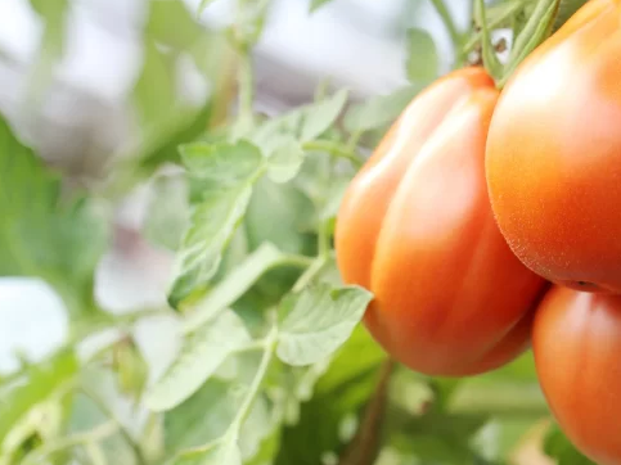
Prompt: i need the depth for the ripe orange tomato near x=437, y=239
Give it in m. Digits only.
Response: 0.440

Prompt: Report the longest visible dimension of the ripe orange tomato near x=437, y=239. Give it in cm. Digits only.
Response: 8.7

